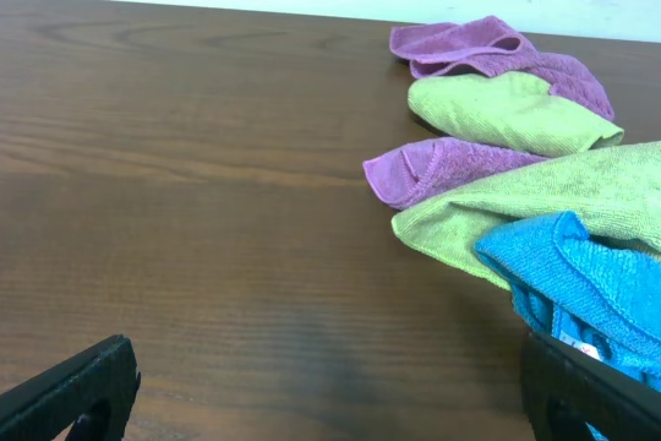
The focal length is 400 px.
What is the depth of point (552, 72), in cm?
39.6
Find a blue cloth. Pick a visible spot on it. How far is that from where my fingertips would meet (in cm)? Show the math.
Where the fingertips would meet: at (321, 364), depth ≈ 9.5 cm
Blue cloth: at (599, 295), depth ≈ 19.5 cm
Forward = object depth - fingertip depth = 19.5 - 9.5 = 10.0 cm
Right of the fingertips ≈ 13.7 cm
Down from the fingertips ≈ 0.3 cm
Total distance = √(forward² + right² + down²) = √(10.0² + 13.7² + 0.3²) = 17.0 cm
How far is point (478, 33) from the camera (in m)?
0.421
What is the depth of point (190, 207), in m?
0.296
